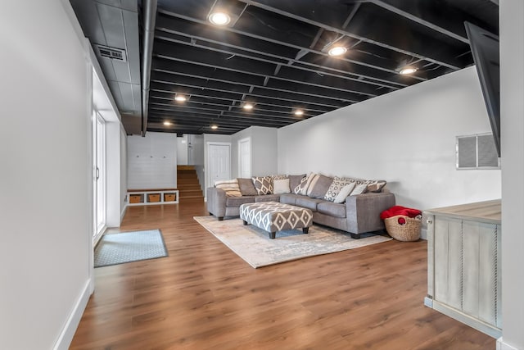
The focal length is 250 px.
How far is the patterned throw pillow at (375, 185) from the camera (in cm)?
402.0
